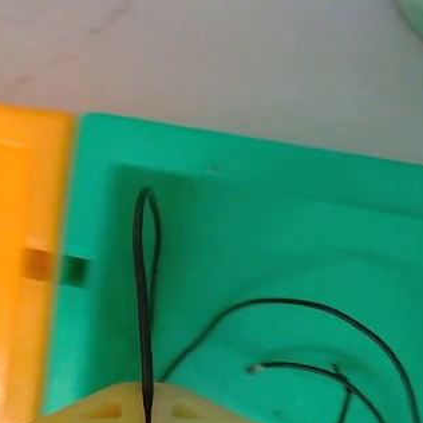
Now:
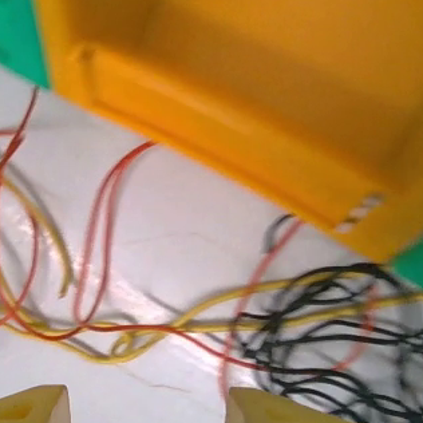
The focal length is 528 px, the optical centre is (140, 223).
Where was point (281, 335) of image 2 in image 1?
out of view
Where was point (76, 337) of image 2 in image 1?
out of view
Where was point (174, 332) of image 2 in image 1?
out of view
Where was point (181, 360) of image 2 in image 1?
out of view
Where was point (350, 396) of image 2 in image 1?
out of view
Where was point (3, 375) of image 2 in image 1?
out of view
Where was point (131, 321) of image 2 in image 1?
out of view
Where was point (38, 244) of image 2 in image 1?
out of view
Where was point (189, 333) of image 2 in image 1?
out of view
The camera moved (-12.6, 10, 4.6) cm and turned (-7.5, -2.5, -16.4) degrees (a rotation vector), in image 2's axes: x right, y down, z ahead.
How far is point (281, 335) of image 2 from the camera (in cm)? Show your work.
Same point in image 1: out of view, so can't triangulate
Estimated depth ≈ 19.9 cm
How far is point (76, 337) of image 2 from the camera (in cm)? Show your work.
Same point in image 1: out of view, so can't triangulate
Estimated depth ≈ 22.7 cm
